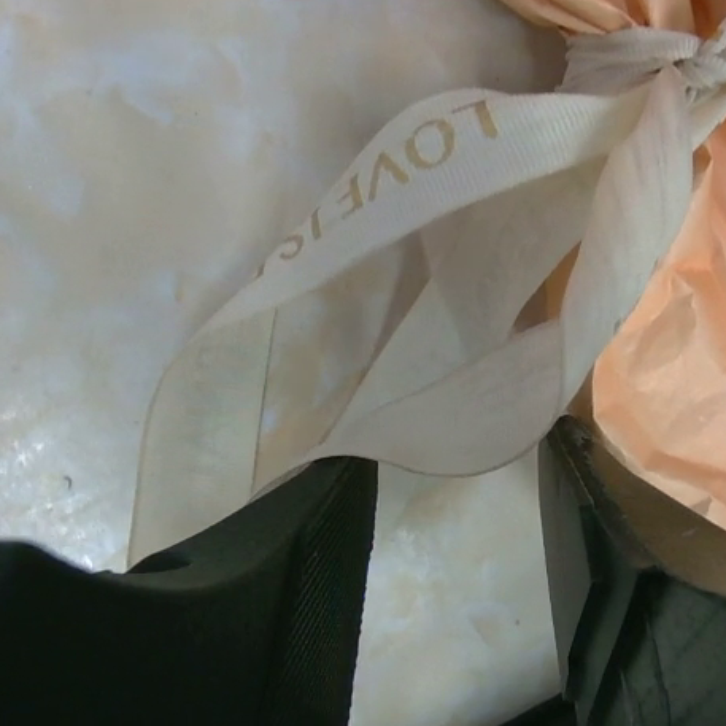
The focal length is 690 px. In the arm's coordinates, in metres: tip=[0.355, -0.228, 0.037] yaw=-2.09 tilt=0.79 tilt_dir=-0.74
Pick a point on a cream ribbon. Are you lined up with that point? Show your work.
Cream ribbon: at (471, 383)
Spot straight below the gripper: (465, 433)
Gap right in the image ≈ -0.007 m
Gap up in the image ≈ 0.016 m
Image right, in the arm's axes = (cos(yaw), sin(yaw)) = (cos(-2.09), sin(-2.09)) = (-0.496, -0.868)
Image up, in the arm's axes = (-sin(yaw), cos(yaw)) = (0.868, -0.496)
Move = gap right × image right + gap up × image up = -0.007 × (-0.496, -0.868) + 0.016 × (0.868, -0.496) = (0.017, -0.002) m
New position = tip + move = (0.355, -0.228) + (0.017, -0.002) = (0.372, -0.230) m
Length of the move = √(0.017² + (-0.002)²) = 0.017 m
Lined up (within 0.02 m)? 0.017 < 0.02, so yes
